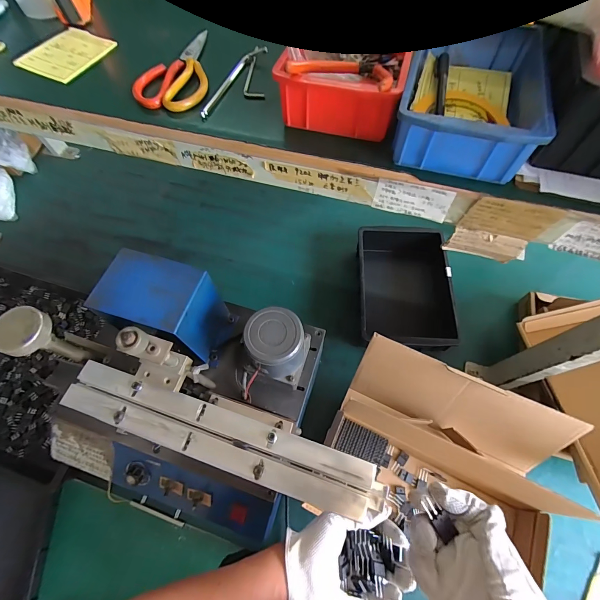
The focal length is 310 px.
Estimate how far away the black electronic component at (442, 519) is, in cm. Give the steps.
Opposite edges: (423, 494), (448, 543)
Physical size across the line of sight ≈ 4.6 cm
Size in the image = √((448 − 423)² + (543 − 494)²) = 55 px
Distance from the camera = focal length × physical size / size in the image = 310 × 4.6 / 55 = 25.9 cm
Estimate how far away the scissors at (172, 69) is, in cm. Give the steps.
Opposite edges: (131, 92), (207, 38)
Physical size across the line of sight ≈ 12.4 cm
Size in the image = √((207 − 131)² + (92 − 38)²) = 93 px
Distance from the camera = focal length × physical size / size in the image = 310 × 12.4 / 93 = 41.3 cm
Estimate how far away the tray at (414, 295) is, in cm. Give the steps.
Opposite edges: (414, 228), (414, 348)
Physical size across the line of sight ≈ 27.5 cm
Size in the image = 348 − 228 = 120 px
Distance from the camera = focal length × physical size / size in the image = 310 × 27.5 / 120 = 71.0 cm
